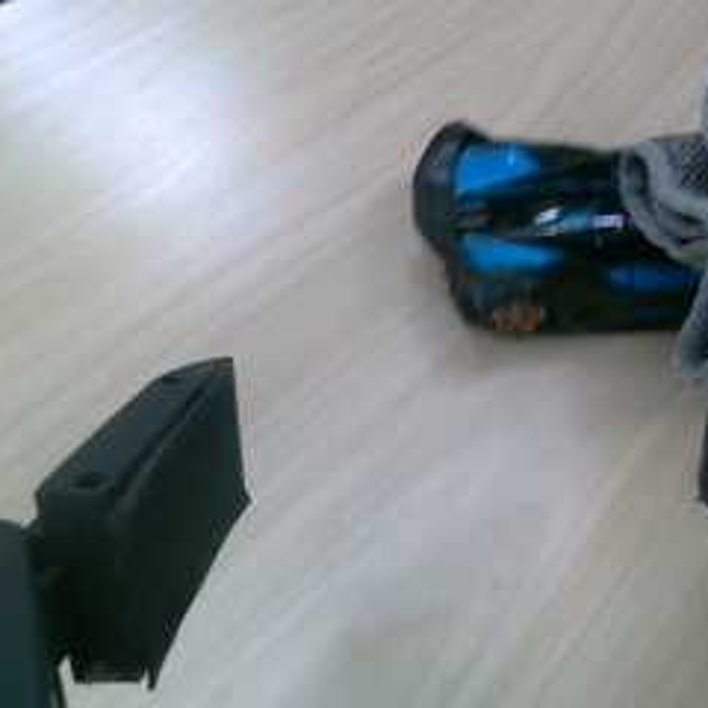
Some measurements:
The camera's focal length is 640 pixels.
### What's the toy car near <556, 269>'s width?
It measures about 0.083 m.

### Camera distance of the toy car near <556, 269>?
Roughly 0.188 m from the viewpoint.

